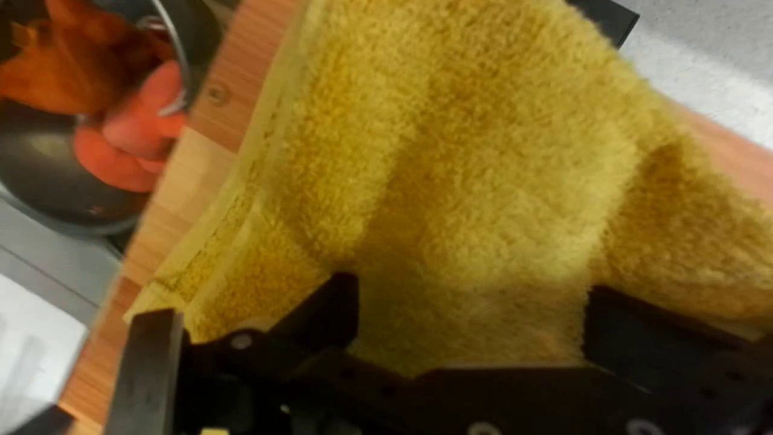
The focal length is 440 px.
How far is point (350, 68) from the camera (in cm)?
12.0
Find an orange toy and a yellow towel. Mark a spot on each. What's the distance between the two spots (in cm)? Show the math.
Orange toy: pixel (111, 165), depth ≈ 22.2 cm
Yellow towel: pixel (471, 168), depth ≈ 12.3 cm
Gap across the image ≈ 16.2 cm
Depth gap = 22.2 − 12.3 = 9.9 cm
Total distance = √(gap across the image² + depth gap²) = √(16.2² + 9.9²) = 19.0 cm
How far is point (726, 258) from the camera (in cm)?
11.1
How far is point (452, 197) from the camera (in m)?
0.124
